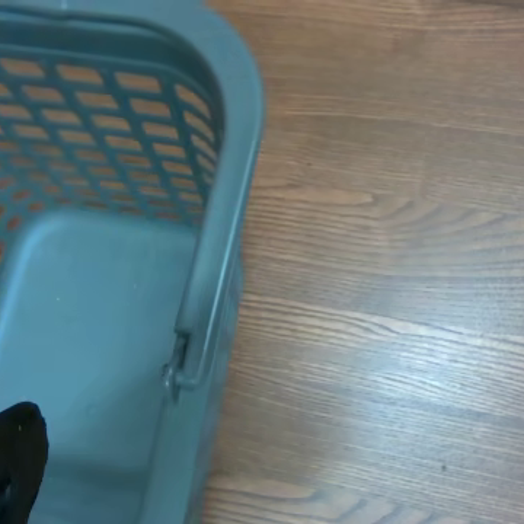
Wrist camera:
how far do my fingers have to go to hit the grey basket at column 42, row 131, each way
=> left: 179 mm, then up: 8 mm, then forward: 277 mm
